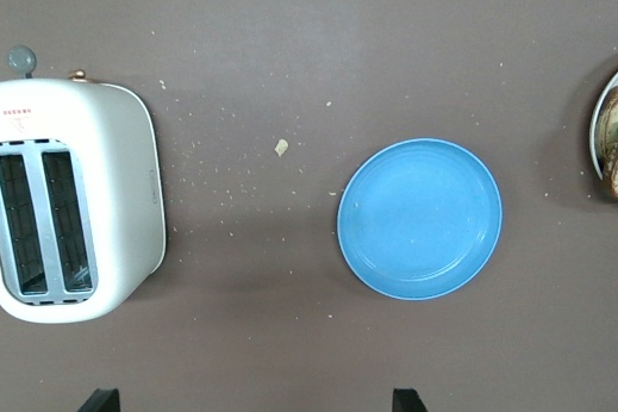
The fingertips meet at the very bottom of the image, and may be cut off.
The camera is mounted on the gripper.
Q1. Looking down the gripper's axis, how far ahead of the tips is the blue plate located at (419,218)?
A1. 0.409 metres

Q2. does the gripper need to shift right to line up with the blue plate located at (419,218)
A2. Yes

